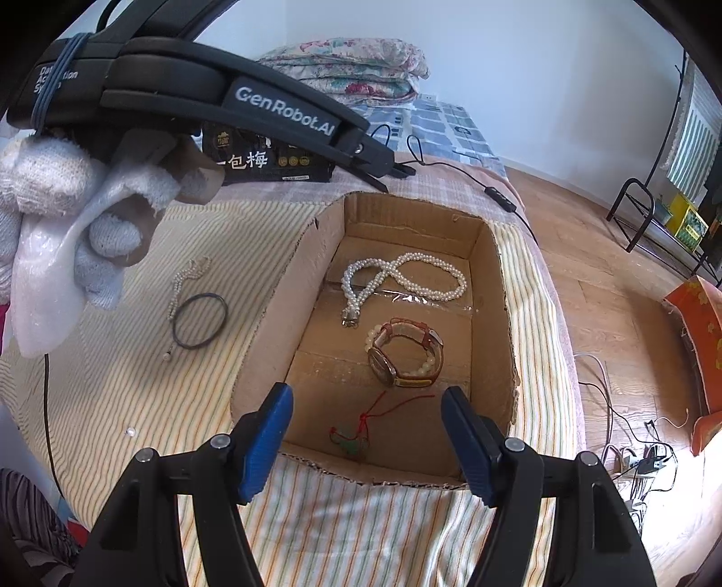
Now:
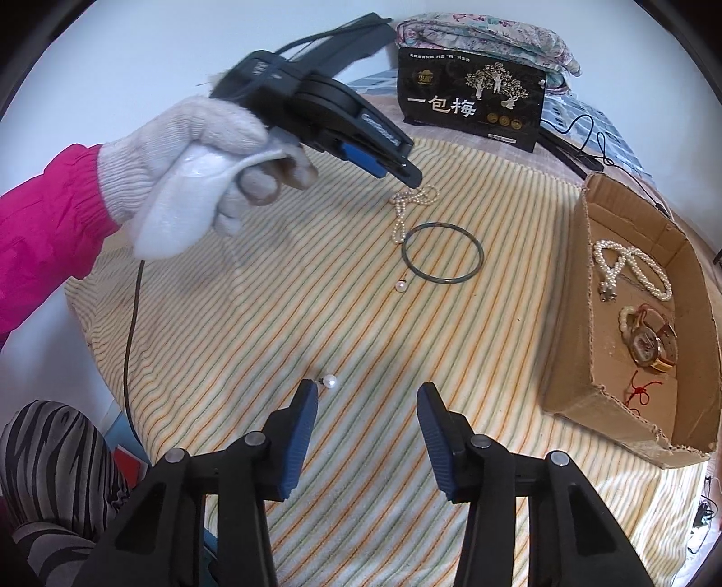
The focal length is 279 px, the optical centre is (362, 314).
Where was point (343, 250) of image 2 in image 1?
[139, 334]
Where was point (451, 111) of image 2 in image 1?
[248, 165]
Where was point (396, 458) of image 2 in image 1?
hidden
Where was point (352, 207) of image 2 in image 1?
[150, 292]
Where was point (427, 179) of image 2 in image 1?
[206, 250]
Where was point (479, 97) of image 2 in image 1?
[268, 145]
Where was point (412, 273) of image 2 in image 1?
[176, 344]
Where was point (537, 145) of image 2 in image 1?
[337, 170]
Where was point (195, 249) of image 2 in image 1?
[65, 343]
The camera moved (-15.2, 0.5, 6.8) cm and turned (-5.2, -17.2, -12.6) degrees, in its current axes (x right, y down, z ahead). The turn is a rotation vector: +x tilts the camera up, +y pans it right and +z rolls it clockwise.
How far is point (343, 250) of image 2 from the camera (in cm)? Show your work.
Match in image 1: (139, 334)
Lens distortion: too large to triangulate
Depth by eye: about 23.6 cm
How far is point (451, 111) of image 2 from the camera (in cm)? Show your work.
Match in image 1: (248, 165)
Lens distortion: too large to triangulate
Depth by eye: about 33.7 cm
